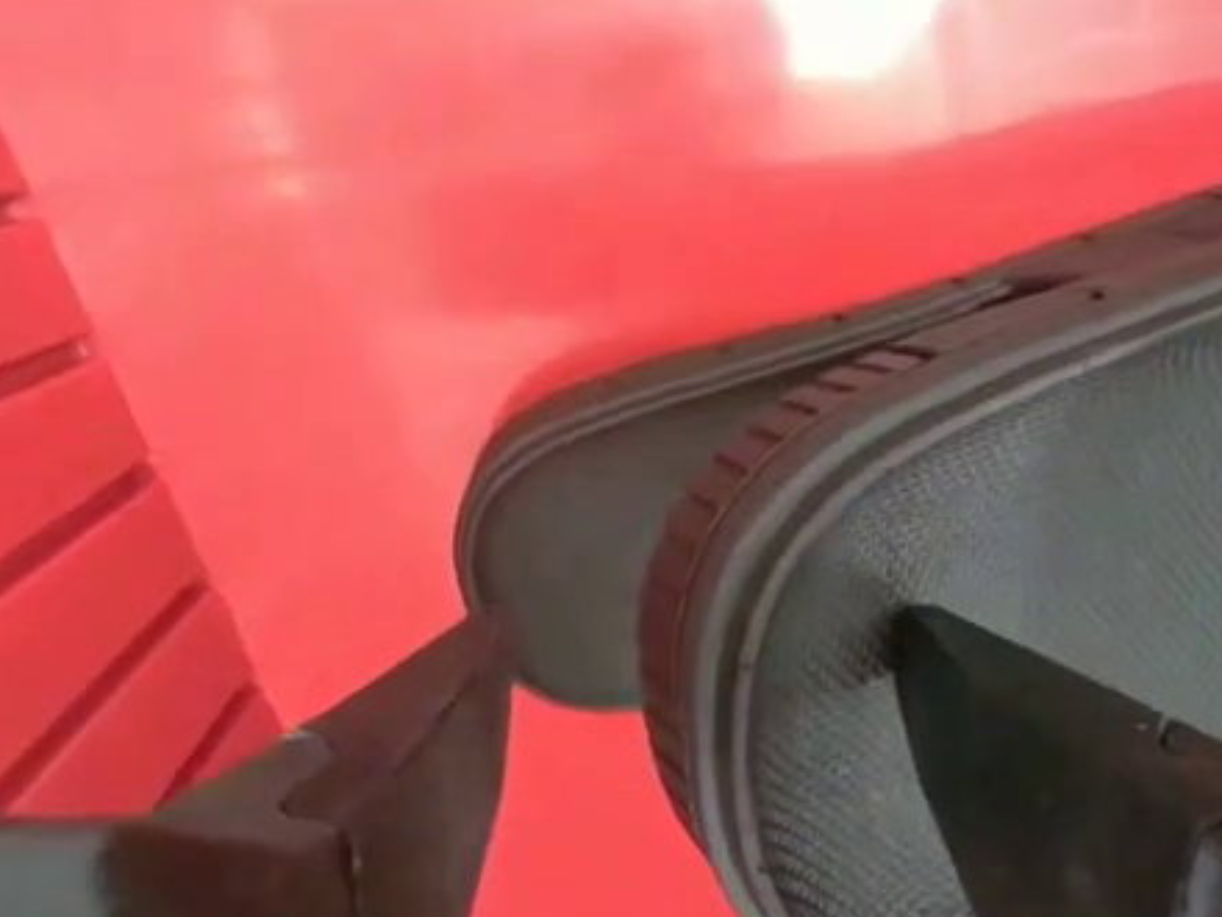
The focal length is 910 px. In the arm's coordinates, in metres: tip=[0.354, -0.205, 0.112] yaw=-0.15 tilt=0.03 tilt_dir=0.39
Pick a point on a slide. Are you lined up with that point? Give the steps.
Slide: pixel (1037, 507)
Where the gripper would land: (711, 635)
Gap right in the image ≈ 0.045 m
Gap up in the image ≈ 0.011 m
Image right, in the arm's axes = (cos(yaw), sin(yaw)) = (cos(-0.15), sin(-0.15)) = (0.989, -0.149)
Image up, in the arm's axes = (-sin(yaw), cos(yaw)) = (0.149, 0.989)
Move = gap right * image right + gap up * image up = 0.045 * (0.989, -0.149) + 0.011 * (0.149, 0.989) = (0.046, 0.004) m
New position = tip + move = (0.354, -0.205) + (0.046, 0.004) = (0.400, -0.201) m
Length of the move = sqrt(0.046^2 + 0.004^2) = 0.046 m
Lined up (within 0.02 m)? 0.046 >= 0.02, so no
